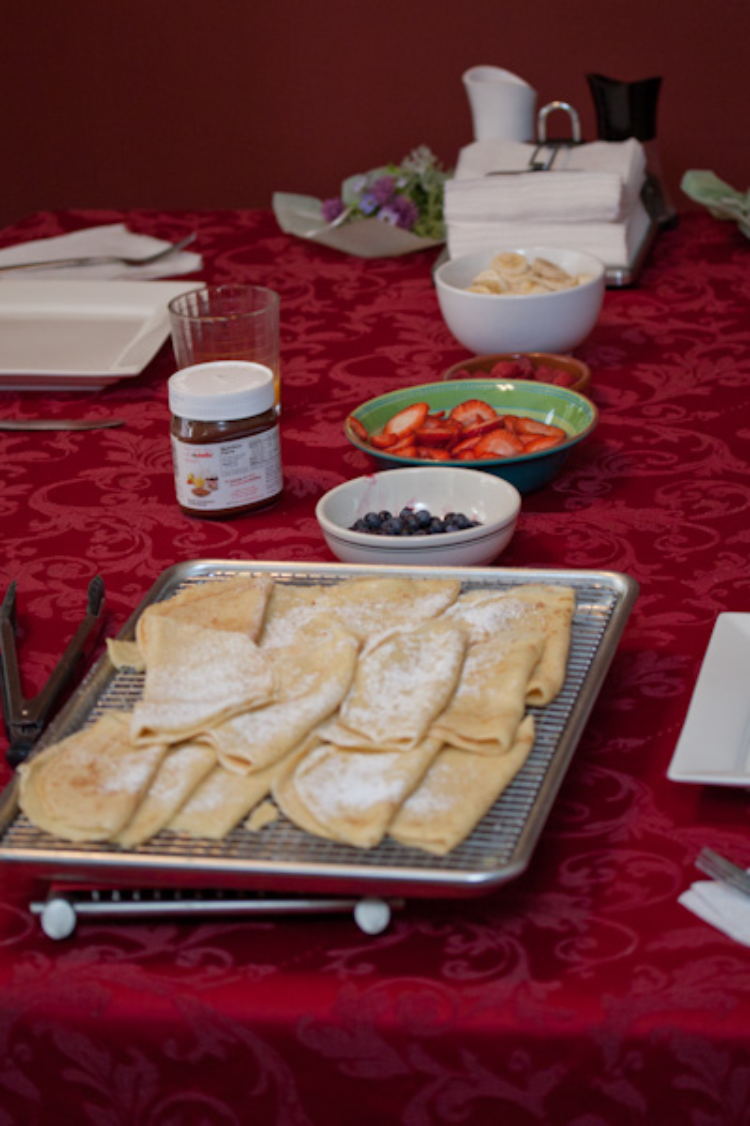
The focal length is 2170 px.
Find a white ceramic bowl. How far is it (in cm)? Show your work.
Location: (417, 498)
Opposite edges: (317, 520), (518, 513)
Apparent size = √((518 - 317)² + (520 - 513)²) = 201 px
Physical size ≈ 13.9 cm
Distance = focal length × physical size / apparent size = 2170 × 13.9 / 201 = 150.1 cm
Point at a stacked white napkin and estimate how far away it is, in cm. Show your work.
Location: (548, 199)
Opposite edges: (445, 197), (640, 199)
Apparent size = √((640 - 445)² + (199 - 197)²) = 195 px
Physical size ≈ 18.1 cm
Distance = focal length × physical size / apparent size = 2170 × 18.1 / 195 = 201.4 cm
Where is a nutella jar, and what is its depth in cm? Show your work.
Location: (225, 438)
Opposite edges: (220, 361), (229, 515)
Apparent size = √((229 - 220)² + (515 - 361)²) = 154 px
Physical size ≈ 11.0 cm
Distance = focal length × physical size / apparent size = 2170 × 11.0 / 154 = 155.0 cm
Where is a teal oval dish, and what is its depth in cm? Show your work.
Location: (503, 404)
Opposite edges: (347, 419), (595, 426)
Apparent size = √((595 - 347)² + (426 - 419)²) = 248 px
Physical size ≈ 19.0 cm
Distance = focal length × physical size / apparent size = 2170 × 19.0 / 248 = 166.2 cm
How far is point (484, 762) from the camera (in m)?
1.177
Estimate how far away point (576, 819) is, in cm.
121.5
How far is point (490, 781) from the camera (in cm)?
116.1
